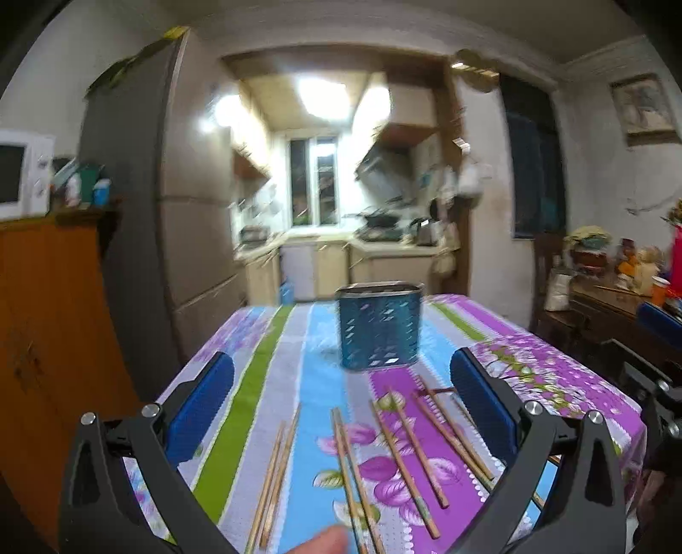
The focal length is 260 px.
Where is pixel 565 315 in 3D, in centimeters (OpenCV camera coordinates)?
(151.0, 22.2, 127.8)

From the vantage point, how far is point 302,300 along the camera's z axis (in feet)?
10.472

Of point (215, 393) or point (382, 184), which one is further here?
point (382, 184)

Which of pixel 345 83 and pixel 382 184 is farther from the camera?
pixel 382 184

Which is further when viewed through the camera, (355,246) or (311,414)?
(355,246)

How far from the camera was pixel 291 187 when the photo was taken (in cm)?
339.8

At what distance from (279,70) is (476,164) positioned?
1392 mm

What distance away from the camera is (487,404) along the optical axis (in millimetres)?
74

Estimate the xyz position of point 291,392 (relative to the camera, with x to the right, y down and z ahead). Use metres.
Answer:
(-0.080, 0.175, 0.385)

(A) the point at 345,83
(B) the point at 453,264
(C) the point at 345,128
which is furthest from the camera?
(C) the point at 345,128

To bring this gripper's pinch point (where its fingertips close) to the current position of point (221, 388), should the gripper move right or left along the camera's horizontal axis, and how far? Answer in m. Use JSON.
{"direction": "left", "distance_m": 0.051}

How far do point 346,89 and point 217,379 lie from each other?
274.2cm

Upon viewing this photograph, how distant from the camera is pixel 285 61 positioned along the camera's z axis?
116.7 cm

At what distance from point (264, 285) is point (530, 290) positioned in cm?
207.0

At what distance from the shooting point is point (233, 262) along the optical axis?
1.181 m

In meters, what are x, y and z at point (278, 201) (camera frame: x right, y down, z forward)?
(-0.855, -1.084, 3.325)

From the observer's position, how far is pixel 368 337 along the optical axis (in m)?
0.429

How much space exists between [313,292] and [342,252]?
1.990ft

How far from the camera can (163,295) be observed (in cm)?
69.2

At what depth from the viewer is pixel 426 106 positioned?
1.466 meters

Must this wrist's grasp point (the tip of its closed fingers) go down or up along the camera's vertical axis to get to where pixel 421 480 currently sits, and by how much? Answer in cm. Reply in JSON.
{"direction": "down", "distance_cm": 17.3}

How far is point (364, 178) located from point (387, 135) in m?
1.468

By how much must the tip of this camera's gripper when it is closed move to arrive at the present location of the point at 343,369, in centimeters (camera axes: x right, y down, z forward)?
(0.3, 12.1, 32.2)

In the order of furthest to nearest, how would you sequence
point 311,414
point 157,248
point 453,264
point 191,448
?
1. point 453,264
2. point 157,248
3. point 311,414
4. point 191,448

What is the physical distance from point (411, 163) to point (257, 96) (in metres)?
1.645

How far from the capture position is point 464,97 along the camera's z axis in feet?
3.952

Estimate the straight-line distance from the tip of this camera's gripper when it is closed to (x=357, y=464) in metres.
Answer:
0.202
